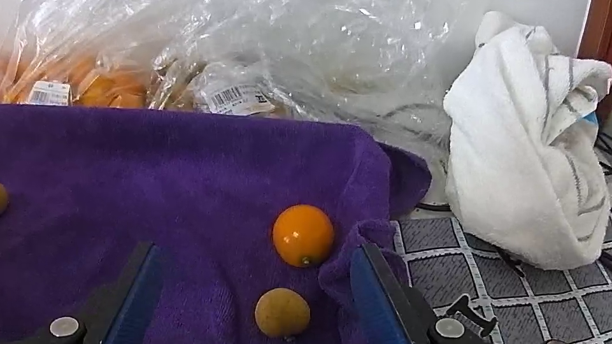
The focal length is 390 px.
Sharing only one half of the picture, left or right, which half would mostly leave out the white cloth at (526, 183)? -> Left
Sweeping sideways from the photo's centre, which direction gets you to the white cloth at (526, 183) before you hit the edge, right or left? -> Right
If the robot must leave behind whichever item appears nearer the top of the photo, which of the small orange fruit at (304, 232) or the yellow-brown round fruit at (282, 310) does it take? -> The yellow-brown round fruit
